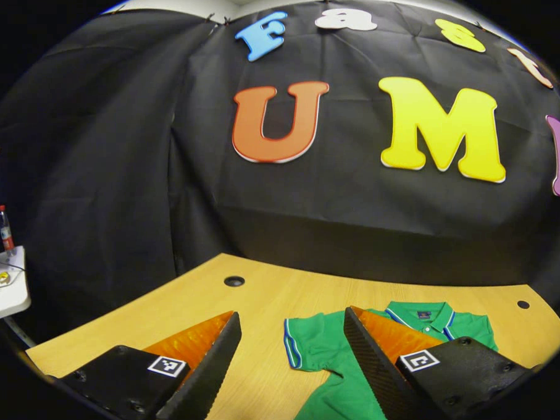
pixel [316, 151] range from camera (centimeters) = 48
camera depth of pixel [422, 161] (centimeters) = 37
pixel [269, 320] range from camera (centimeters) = 34
